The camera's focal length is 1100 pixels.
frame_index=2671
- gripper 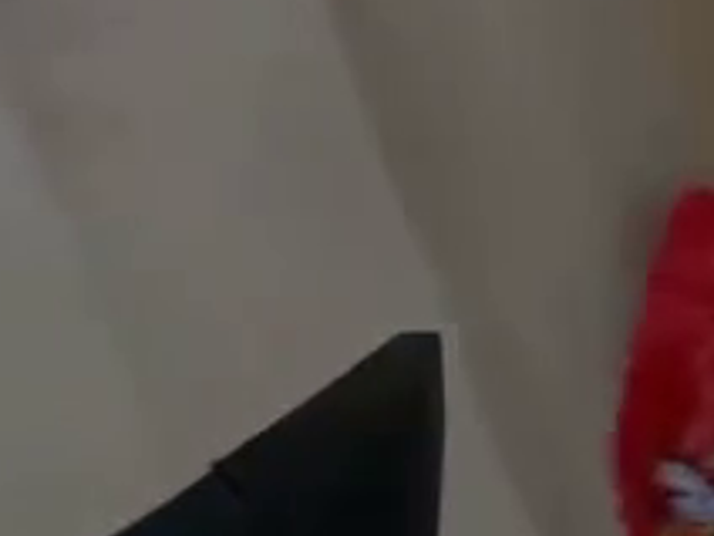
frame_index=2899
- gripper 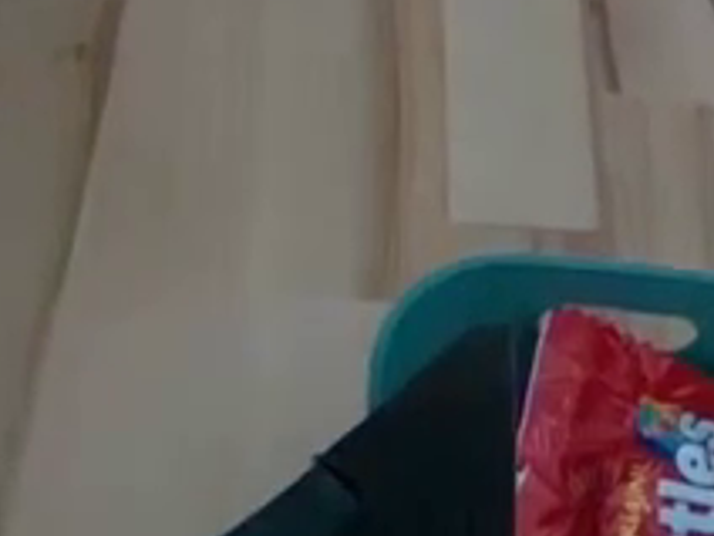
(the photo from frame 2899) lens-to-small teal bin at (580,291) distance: 8.6 inches.
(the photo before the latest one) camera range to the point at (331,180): 5.4 inches.
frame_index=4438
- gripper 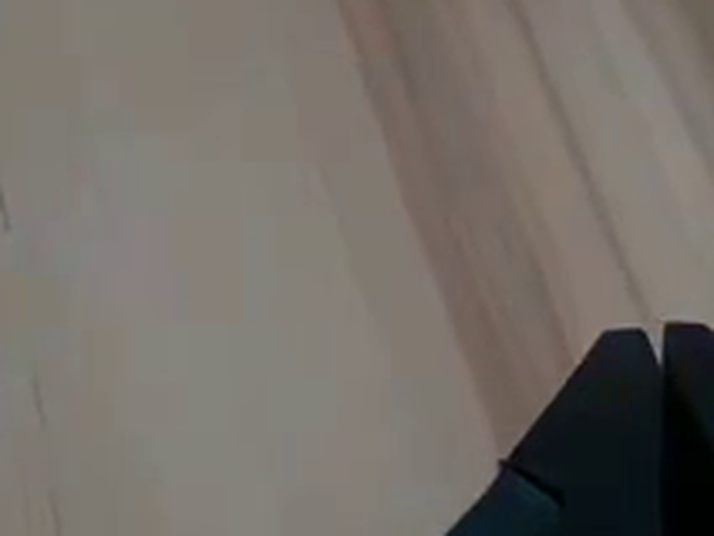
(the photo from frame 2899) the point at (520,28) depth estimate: 13.0 inches.
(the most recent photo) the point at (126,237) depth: 10.5 inches.
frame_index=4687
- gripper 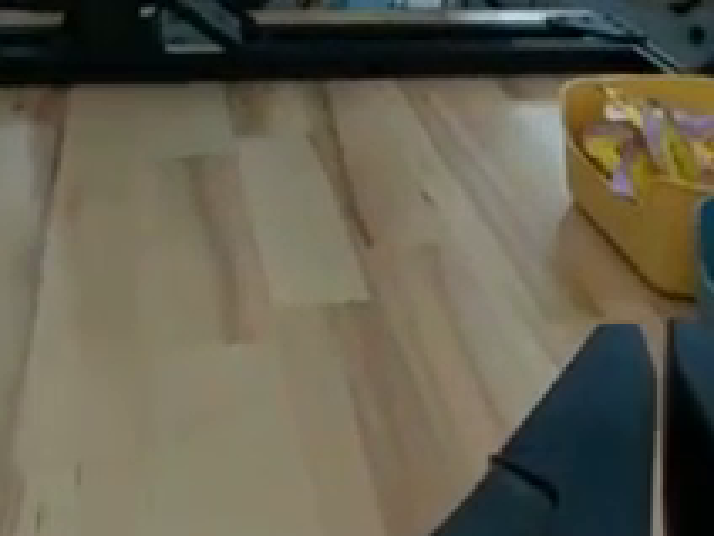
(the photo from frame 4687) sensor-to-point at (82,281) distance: 19.3 inches.
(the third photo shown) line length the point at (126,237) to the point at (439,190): 3.0 inches.
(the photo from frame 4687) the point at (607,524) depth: 2.6 inches.
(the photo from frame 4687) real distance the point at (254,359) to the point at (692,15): 149.3 inches.
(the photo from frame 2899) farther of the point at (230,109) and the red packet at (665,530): The point at (230,109).
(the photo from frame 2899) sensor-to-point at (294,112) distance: 12.0 inches.
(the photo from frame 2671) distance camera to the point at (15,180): 6.0 inches.
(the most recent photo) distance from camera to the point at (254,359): 17.1 inches.
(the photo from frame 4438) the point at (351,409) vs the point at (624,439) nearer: The point at (624,439).
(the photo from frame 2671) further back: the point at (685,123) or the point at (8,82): The point at (8,82).
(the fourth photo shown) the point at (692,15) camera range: 152.4 inches.
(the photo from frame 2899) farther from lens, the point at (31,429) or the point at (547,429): The point at (31,429).
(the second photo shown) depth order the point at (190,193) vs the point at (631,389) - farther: The point at (190,193).
